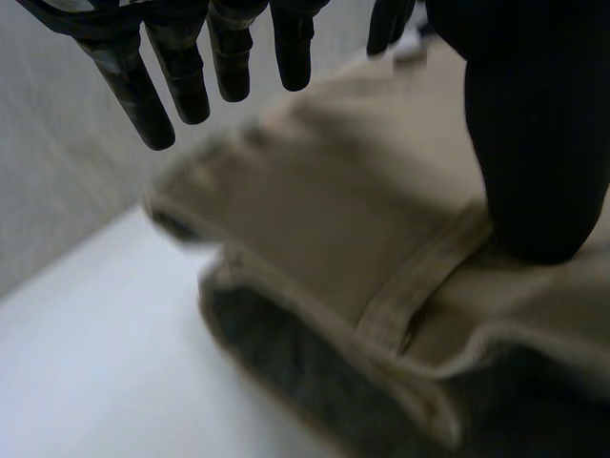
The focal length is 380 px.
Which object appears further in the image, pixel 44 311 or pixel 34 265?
pixel 34 265

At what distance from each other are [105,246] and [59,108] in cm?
20.6

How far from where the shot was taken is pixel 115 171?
0.573m

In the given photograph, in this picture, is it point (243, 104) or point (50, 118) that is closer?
point (50, 118)

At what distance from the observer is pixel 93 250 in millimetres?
517

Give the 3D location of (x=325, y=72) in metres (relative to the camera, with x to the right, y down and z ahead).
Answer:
(0.041, -0.341, 0.794)

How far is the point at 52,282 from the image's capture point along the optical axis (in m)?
0.477

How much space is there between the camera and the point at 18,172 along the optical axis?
50.0 centimetres

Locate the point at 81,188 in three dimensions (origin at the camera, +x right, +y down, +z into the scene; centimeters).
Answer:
(-33.1, -6.5, 54.8)

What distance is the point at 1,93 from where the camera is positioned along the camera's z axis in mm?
478

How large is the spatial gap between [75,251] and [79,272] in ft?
0.330

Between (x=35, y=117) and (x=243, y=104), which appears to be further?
(x=243, y=104)

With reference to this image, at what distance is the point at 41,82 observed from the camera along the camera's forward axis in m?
0.501

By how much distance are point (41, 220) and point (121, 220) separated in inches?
4.05

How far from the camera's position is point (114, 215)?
0.582m

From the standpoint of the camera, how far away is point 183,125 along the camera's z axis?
62.3cm

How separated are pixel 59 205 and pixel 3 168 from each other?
0.078 meters

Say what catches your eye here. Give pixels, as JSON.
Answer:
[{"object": "tan garment", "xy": [334, 239]}]
